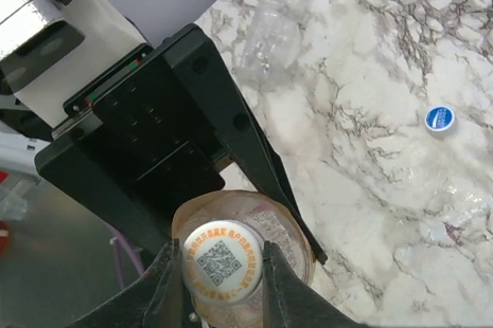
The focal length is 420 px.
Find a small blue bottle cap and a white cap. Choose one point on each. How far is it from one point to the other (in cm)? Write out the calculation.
Small blue bottle cap: pixel (440, 120), depth ≈ 42.5 cm
White cap: pixel (222, 252), depth ≈ 14.0 cm
Offset across the image ≈ 23.1 cm
Depth offset = 42.5 - 14.0 = 28.5 cm
Distance = √(offset across the image² + depth offset²) = √(23.1² + 28.5²) = 36.7 cm
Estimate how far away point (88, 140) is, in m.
0.19
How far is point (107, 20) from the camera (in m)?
0.18
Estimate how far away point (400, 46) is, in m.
0.49
